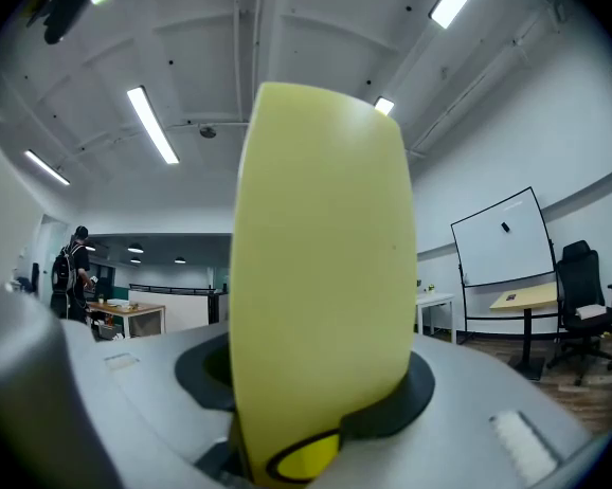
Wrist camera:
[request] Quick one: depth of the spot at pixel [409, 104]?
[reply] The depth is 150 cm.
[request] what is distance of the spot at pixel [417, 191] to the camera
[reply] It's 243 cm away.
[request] How far would I have to move to get from the spot at pixel [415, 137] to the spot at pixel [417, 191] in a straight line?
[reply] Approximately 94 cm.
